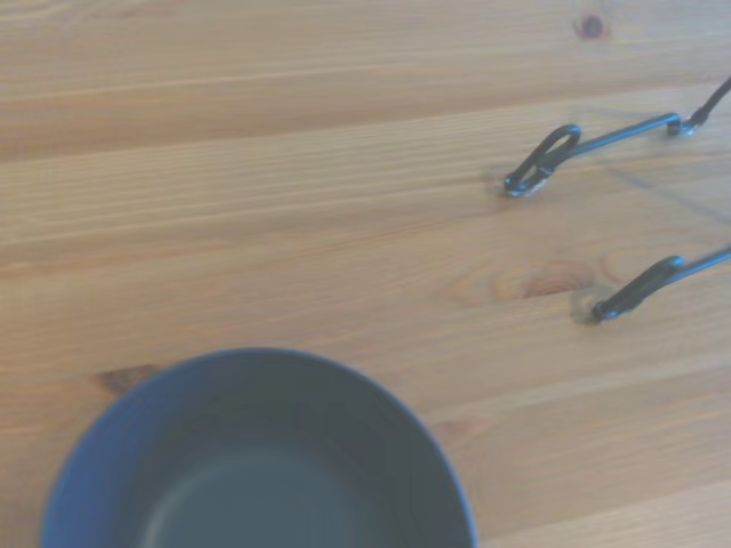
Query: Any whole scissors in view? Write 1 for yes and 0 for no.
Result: 0
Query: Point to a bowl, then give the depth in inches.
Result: [262, 457], 10.2 inches
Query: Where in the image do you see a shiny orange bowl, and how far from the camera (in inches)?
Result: I can't see the shiny orange bowl here.
